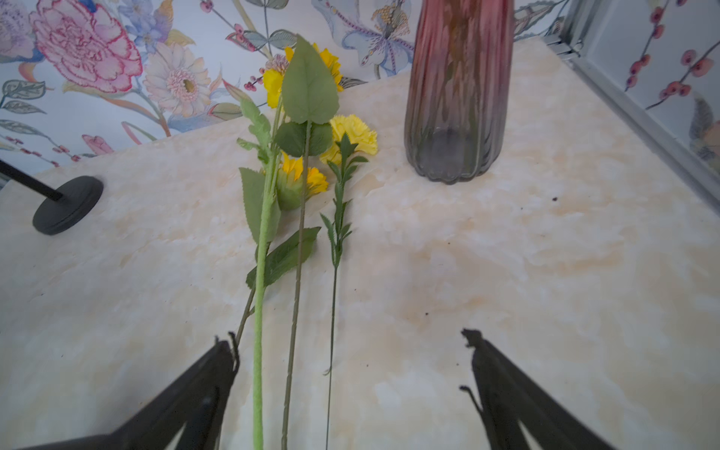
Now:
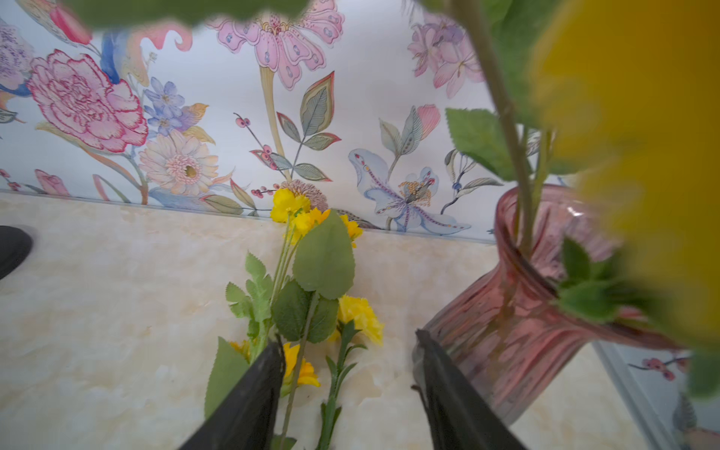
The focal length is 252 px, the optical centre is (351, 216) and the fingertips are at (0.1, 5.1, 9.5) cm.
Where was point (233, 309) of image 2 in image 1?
[244, 146]
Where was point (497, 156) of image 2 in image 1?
out of view
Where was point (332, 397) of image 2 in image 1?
[338, 186]
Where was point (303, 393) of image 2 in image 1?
[320, 200]
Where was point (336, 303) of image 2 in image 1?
[329, 126]
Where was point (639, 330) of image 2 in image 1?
out of view
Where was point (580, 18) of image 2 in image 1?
out of view
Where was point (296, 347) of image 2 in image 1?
[300, 159]
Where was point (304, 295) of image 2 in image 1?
[299, 127]
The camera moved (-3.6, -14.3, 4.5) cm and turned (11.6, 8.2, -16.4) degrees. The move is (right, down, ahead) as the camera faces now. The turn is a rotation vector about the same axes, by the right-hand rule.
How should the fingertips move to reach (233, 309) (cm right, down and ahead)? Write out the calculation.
In image 1: (244, 146)
Lens distortion: small, but non-square pixels can throw off triangulation
Depth ≈ 25.0 cm
Right of the camera ≈ -11.8 cm
Down from the camera ≈ 8.6 cm
From the fingertips = (right, down, depth) − fingertips = (-11.8, 8.6, 25.0) − (0.1, 5.1, 9.5) = (-11.9, 3.5, 15.5) cm
Between the fingers? no
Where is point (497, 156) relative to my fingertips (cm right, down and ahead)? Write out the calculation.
In image 1: out of view, so can't triangulate
Depth ≈ 12.6 cm
Right of the camera ≈ 7.3 cm
Down from the camera ≈ -2.8 cm
From the fingertips = (right, down, depth) − fingertips = (7.3, -2.8, 12.6) − (0.1, 5.1, 9.5) = (7.2, -7.9, 3.1) cm
Between the fingers? no
